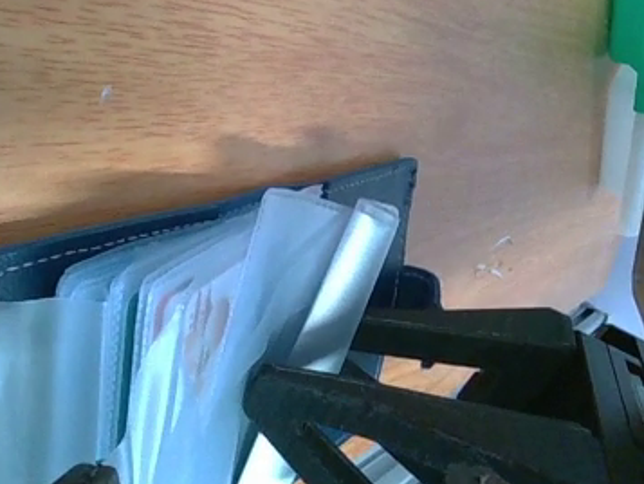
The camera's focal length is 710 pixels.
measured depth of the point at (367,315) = 199 millimetres
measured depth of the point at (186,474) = 158 millimetres
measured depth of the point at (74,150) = 126 millimetres
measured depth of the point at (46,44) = 114 millimetres
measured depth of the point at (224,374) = 159 millimetres
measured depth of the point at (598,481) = 146 millimetres
